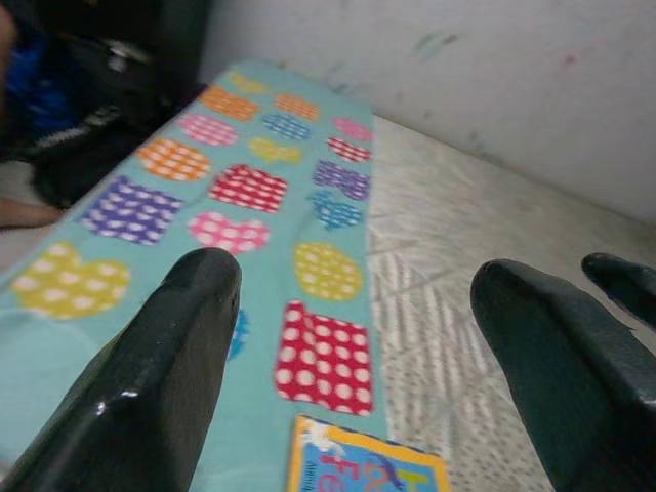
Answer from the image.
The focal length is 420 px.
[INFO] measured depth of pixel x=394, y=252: 81.6 centimeters
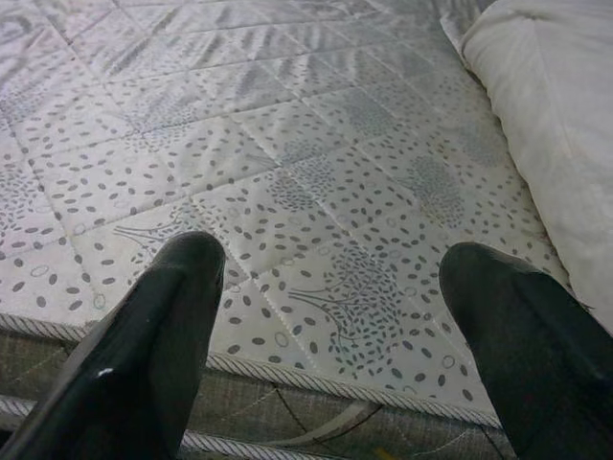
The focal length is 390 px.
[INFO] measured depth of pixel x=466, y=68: 66.4 centimeters
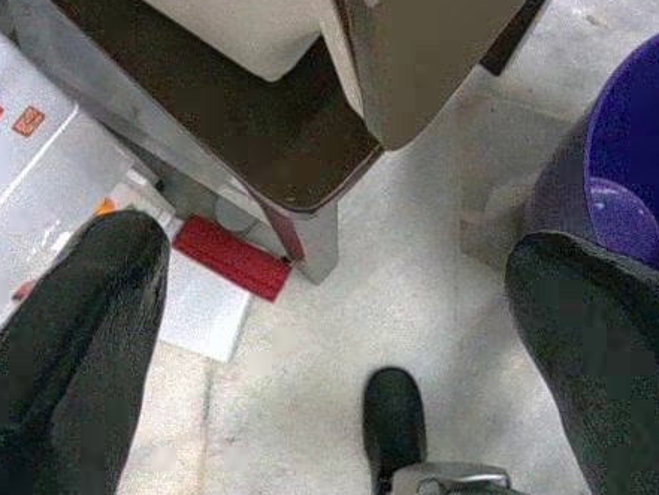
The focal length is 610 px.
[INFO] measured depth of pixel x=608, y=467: 8.1 centimeters
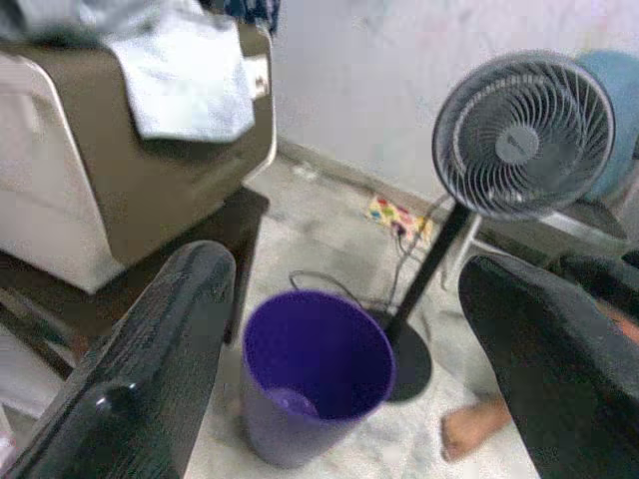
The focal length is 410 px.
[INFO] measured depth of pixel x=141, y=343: 6.2 centimeters
